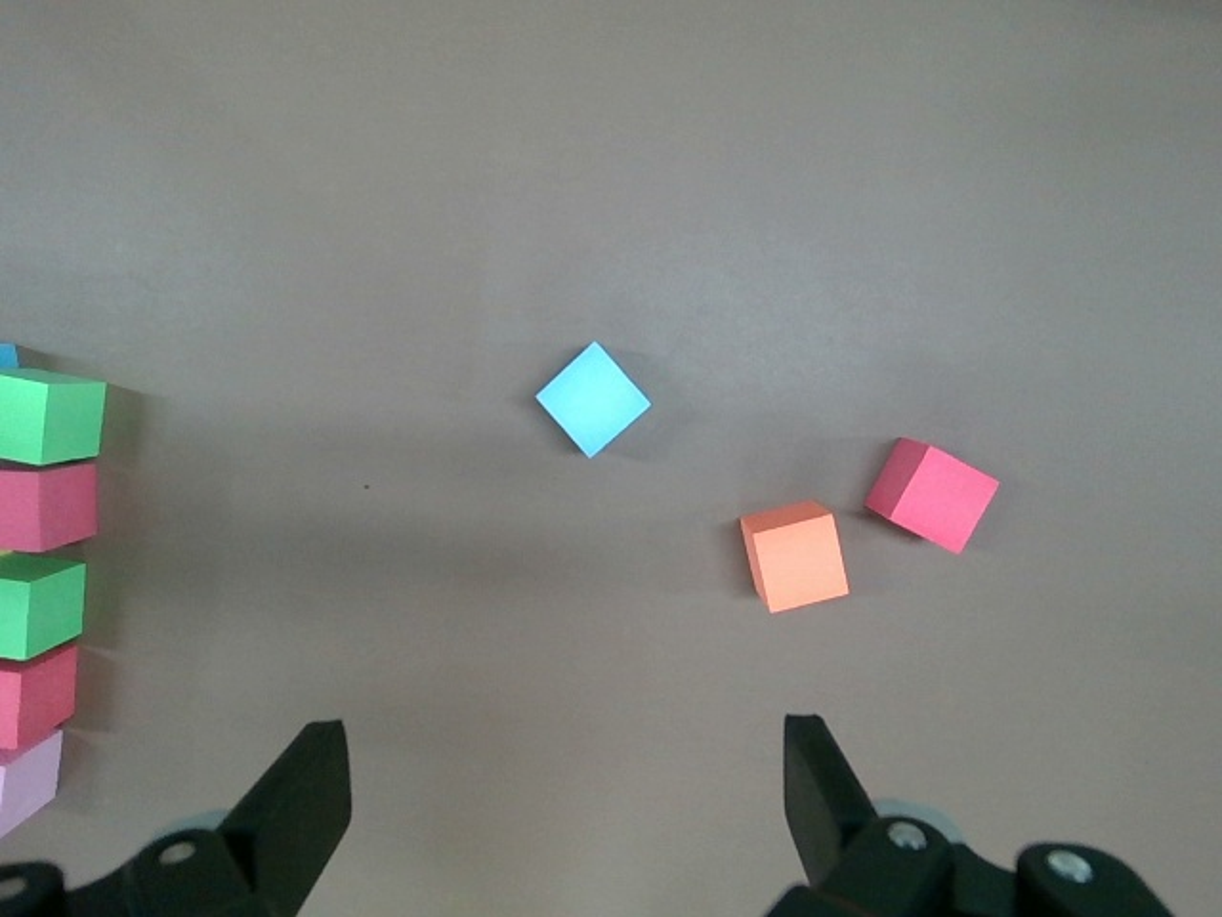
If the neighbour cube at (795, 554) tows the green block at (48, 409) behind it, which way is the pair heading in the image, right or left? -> Right.
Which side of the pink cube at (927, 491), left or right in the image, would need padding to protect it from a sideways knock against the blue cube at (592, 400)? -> Left.
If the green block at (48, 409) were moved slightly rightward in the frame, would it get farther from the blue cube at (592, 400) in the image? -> No.
